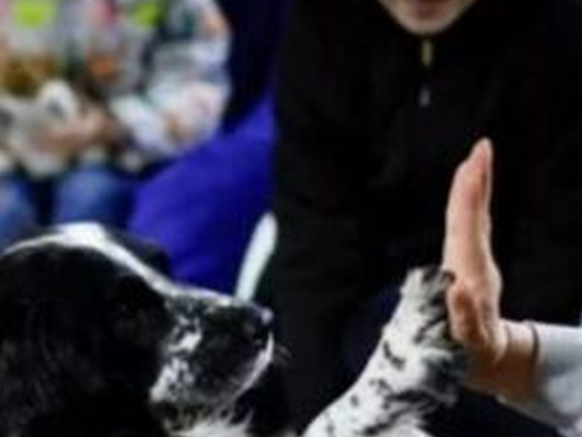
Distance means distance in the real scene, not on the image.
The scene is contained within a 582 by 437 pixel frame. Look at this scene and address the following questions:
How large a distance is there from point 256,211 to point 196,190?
0.12 m

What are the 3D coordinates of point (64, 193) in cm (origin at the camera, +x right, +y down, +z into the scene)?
(-42, -5, 373)

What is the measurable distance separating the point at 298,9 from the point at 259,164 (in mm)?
736

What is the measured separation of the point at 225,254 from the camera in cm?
352

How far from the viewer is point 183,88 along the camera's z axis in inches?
151

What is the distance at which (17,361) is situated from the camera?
76.3 inches

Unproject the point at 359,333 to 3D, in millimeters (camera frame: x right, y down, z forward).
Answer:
(96, 162, 2779)

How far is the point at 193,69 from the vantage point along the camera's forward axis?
12.7ft

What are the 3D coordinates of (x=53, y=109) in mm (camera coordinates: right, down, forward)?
(-441, -203, 3750)

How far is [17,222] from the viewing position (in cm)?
368

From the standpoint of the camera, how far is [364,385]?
1.99m

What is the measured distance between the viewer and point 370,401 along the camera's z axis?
6.46 ft

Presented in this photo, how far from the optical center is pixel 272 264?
10.0ft

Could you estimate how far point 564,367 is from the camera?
1767mm

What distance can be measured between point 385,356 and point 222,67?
2014 millimetres

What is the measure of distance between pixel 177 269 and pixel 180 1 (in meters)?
0.68

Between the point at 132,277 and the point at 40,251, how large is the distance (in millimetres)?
97
